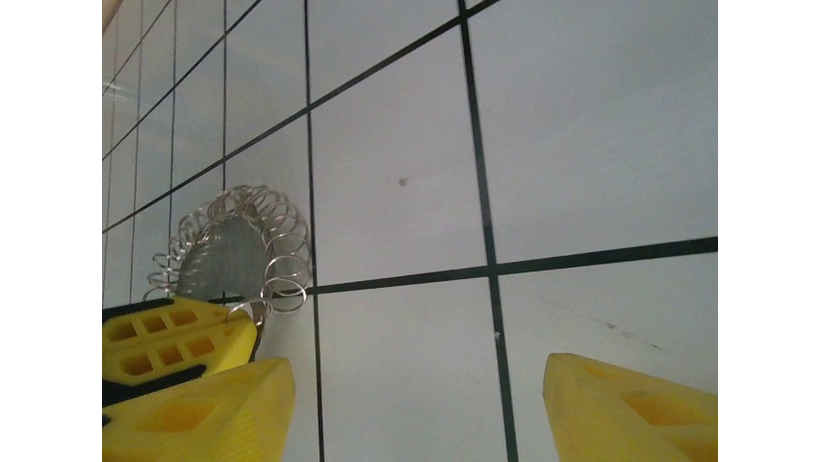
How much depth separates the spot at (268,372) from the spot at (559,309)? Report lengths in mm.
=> 37mm
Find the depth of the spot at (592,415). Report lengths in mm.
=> 70mm
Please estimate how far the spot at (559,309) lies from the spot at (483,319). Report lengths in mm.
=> 27mm
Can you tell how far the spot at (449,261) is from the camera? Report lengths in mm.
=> 144mm
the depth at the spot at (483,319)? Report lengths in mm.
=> 133mm
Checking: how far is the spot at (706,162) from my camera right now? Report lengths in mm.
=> 97mm
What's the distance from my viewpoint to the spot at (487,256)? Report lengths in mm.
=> 135mm
